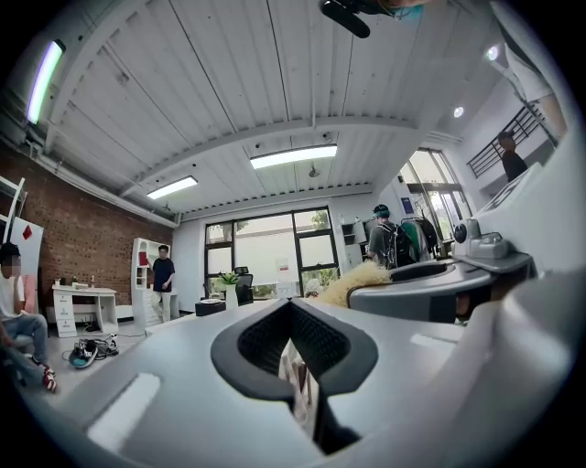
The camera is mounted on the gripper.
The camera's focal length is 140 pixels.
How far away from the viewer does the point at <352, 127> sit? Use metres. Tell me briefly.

From where the picture was taken, the point at <352, 127> is about 1.465m away.

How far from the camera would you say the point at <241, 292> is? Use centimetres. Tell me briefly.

In this image, the depth of the point at <241, 292> is roughly 271.7cm.

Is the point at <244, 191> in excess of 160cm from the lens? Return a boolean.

true

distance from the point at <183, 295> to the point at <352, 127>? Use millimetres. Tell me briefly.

The distance from the point at <183, 295> to the point at <352, 127> is 5155mm.

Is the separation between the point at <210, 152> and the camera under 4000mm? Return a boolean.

true

